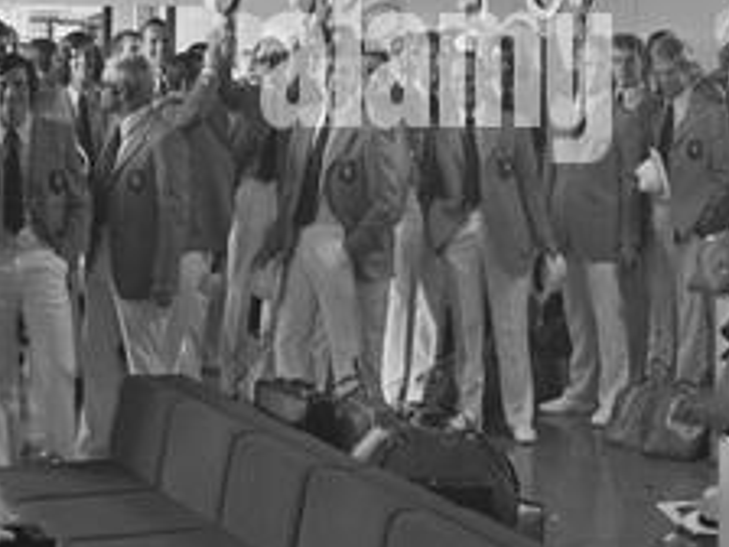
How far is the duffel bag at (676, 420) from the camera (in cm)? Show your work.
Edge pixels: (679, 388), (679, 461)
Actual size ≈ 31.1 cm
Apparent size = 461 - 388 = 73 px
Focal length ≈ 2110 px
Depth = focal length · actual size / apparent size = 2110 · 31.1 / 73 = 898.9 cm
